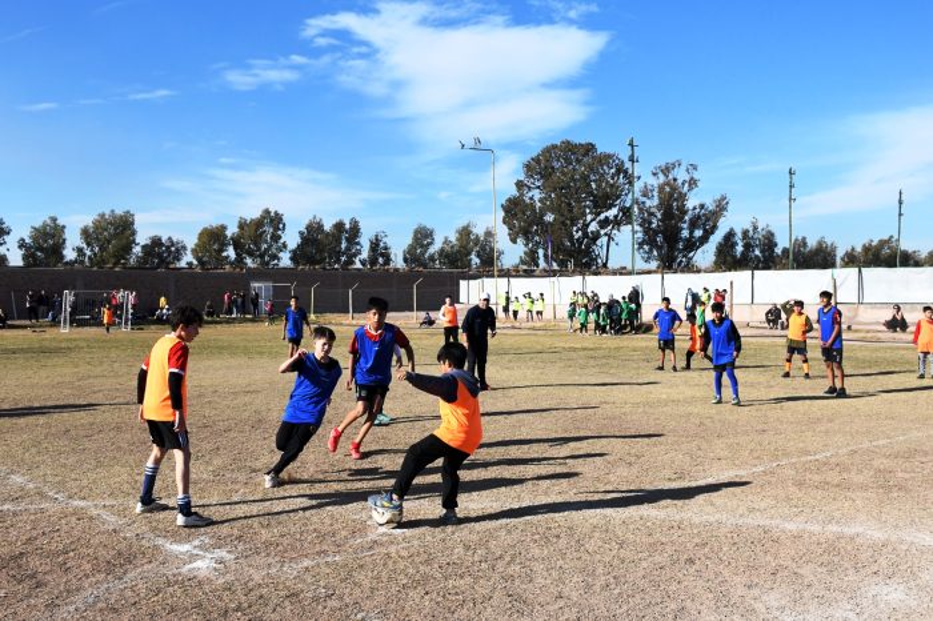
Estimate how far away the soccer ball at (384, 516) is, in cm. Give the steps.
Endpoints: (370, 515), (402, 519)
Physical span ≈ 25.9 cm
Span in the image = √((402 − 370)² + (519 − 515)²) = 32 px
Focal length ≈ 790 px
Depth = focal length × physical span / span in the image = 790 × 25.9 / 32 = 639.4 cm
